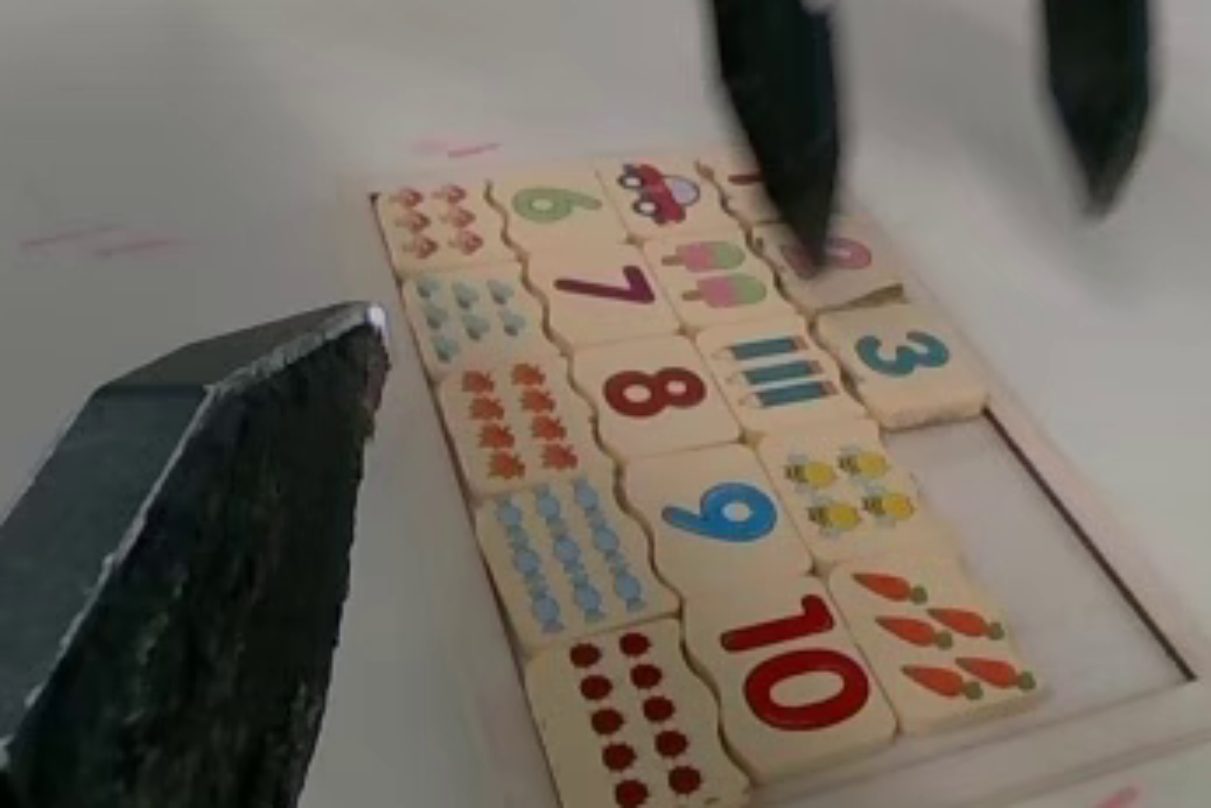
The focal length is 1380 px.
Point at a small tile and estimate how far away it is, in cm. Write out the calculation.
Position in the image: (624, 704)
Endpoints: (551, 761), (714, 707)
Size in pixels = sqrt((714 - 551)^2 + (761 - 707)^2) = 172 px
Actual size: about 2.7 cm
Distance from the camera = focal length * actual size / size in pixels = 1380 * 2.7 / 172 = 21.7 cm
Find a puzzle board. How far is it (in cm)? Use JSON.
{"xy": [684, 477], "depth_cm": 26.3}
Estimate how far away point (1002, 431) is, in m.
0.29
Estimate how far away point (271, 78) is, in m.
0.38
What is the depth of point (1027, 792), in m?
0.22
